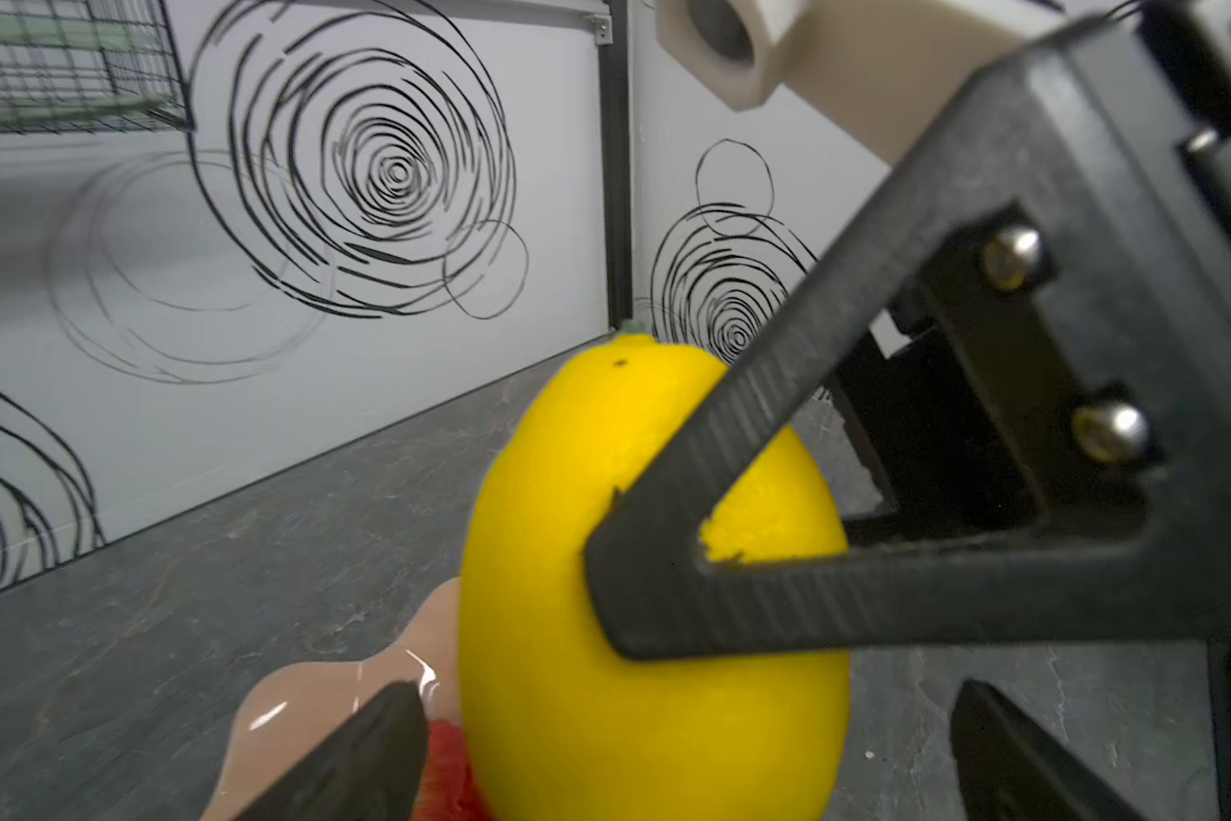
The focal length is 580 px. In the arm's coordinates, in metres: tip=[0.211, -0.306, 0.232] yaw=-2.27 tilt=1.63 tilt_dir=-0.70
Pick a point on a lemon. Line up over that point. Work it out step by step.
Lemon: at (654, 749)
Spot straight below the gripper: (687, 711)
Offset right in the picture ~ -0.005 m
Offset up in the picture ~ -0.013 m
Picture right, in the arm's axes = (cos(yaw), sin(yaw)) = (cos(-2.27), sin(-2.27)) = (-0.644, -0.765)
Picture up, in the arm's axes = (-sin(yaw), cos(yaw)) = (0.765, -0.644)
Move = offset right * picture right + offset up * picture up = -0.005 * (-0.644, -0.765) + (-0.013) * (0.765, -0.644) = (-0.007, 0.012) m
New position = tip + move = (0.211, -0.306) + (-0.007, 0.012) = (0.204, -0.294) m
Length of the move = sqrt((-0.007)**2 + 0.012**2) = 0.014 m
Lined up to begin with (within 0.02 m)? 0.014 < 0.02, so yes
